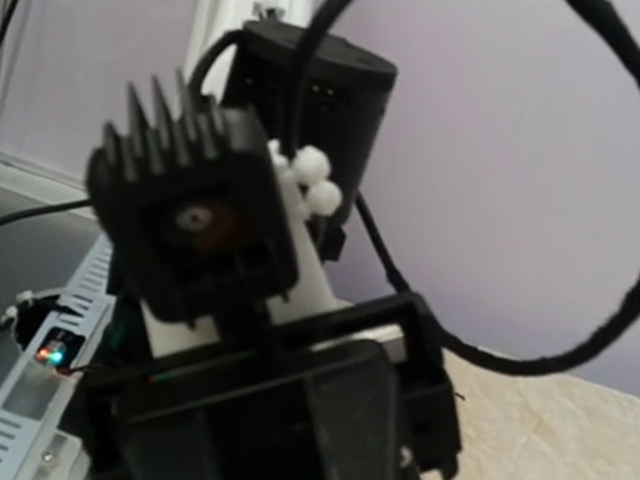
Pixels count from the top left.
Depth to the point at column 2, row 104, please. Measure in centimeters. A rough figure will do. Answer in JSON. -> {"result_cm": 71}
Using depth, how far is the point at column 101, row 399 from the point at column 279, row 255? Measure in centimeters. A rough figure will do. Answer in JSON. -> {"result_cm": 7}
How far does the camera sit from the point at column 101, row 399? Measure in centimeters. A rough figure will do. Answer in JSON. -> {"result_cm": 19}
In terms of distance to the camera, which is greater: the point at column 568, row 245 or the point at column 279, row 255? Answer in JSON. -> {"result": "point at column 568, row 245"}
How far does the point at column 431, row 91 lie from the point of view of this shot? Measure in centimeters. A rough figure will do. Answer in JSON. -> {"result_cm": 68}
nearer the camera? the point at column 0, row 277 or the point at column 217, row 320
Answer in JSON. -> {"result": "point at column 217, row 320"}
